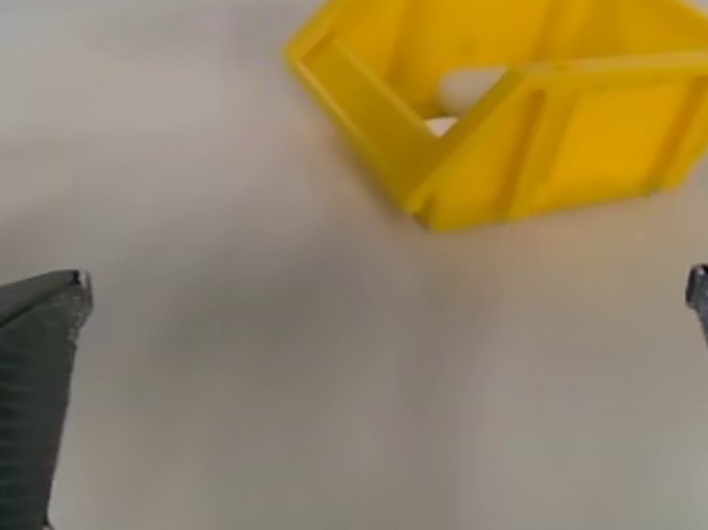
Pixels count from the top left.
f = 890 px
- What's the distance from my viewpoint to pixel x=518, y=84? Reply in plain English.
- The z-distance from the camera to pixel x=518, y=84 is 31.9 centimeters.
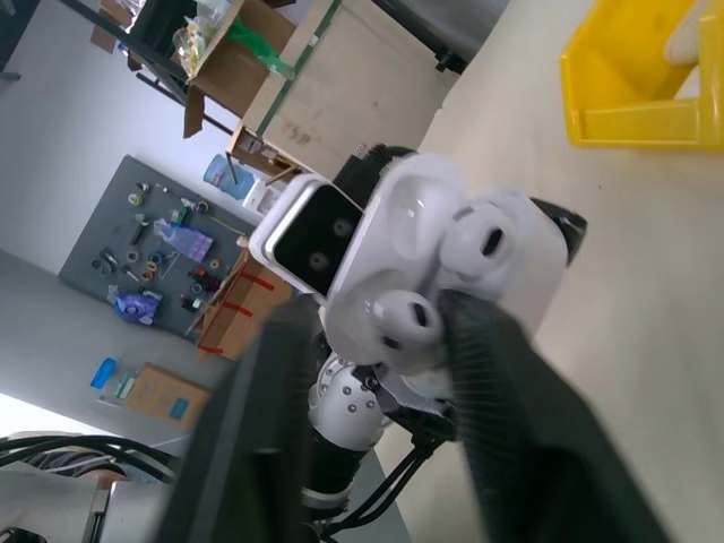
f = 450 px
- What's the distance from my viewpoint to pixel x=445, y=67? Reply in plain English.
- The z-distance from the camera to pixel x=445, y=67 is 90.6 centimeters.
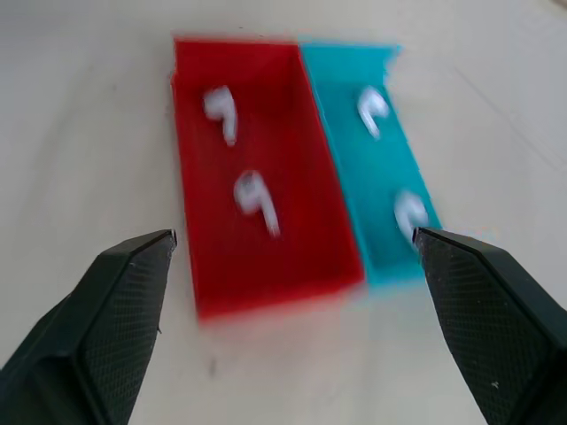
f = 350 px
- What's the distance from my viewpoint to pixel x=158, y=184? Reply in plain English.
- The z-distance from the camera to pixel x=158, y=184 is 22.3 centimeters.
